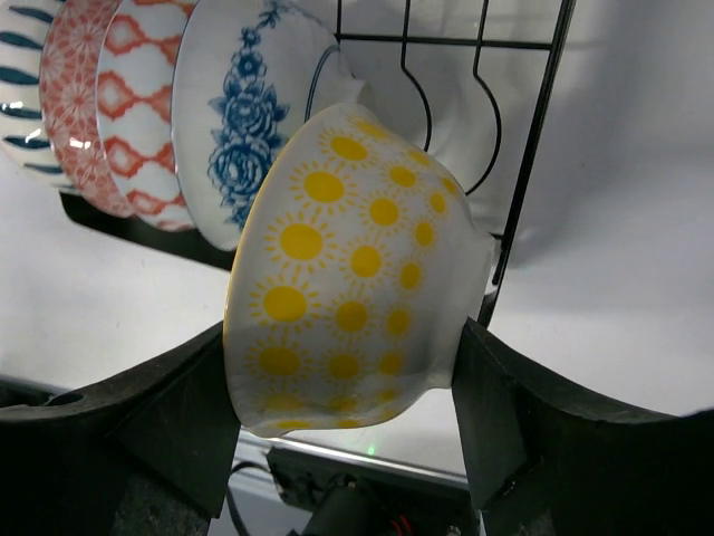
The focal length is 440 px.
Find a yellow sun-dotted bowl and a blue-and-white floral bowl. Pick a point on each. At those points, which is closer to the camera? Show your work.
Yellow sun-dotted bowl: pixel (363, 259), depth ~ 11.4 cm
Blue-and-white floral bowl: pixel (261, 66), depth ~ 15.4 cm
Comparison: 11.4 < 15.4
Answer: yellow sun-dotted bowl
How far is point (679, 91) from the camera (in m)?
0.187
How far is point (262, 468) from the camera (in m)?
0.447
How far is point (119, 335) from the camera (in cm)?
47.2
